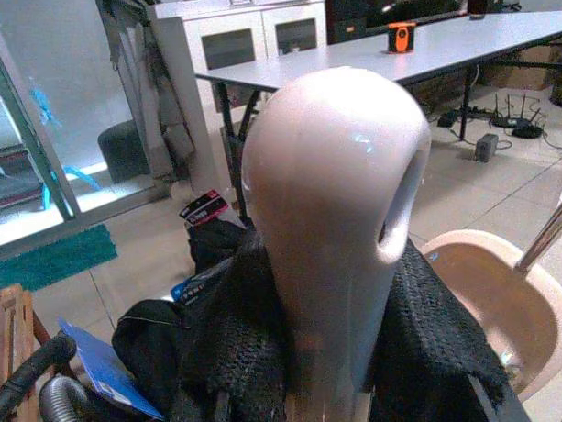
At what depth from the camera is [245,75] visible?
1002 mm

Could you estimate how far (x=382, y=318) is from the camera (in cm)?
6.5

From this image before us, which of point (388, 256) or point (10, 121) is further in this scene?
point (10, 121)

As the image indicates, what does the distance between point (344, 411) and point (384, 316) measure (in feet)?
0.08

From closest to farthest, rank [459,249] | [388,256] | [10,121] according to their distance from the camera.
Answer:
[388,256] < [459,249] < [10,121]

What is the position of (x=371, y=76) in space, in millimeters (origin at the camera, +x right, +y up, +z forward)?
(16, 24, 65)

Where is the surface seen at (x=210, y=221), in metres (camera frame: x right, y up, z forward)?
(-0.186, -0.028, 0.993)

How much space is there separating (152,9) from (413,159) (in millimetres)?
1712

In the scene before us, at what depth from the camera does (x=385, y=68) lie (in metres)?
0.88

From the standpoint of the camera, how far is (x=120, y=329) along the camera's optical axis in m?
0.72

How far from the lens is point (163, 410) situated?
0.62 m

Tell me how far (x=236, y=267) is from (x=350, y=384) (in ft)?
0.10

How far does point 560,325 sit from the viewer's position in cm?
45.9

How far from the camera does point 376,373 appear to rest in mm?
71

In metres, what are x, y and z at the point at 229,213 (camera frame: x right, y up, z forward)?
(-0.135, -0.007, 0.993)

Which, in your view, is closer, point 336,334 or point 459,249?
point 336,334

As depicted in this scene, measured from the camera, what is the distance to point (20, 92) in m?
1.49

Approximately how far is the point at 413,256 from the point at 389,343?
0.02 meters

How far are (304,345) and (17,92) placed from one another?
5.983ft

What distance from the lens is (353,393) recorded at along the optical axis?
72 mm

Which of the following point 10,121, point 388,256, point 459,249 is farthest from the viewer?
point 10,121
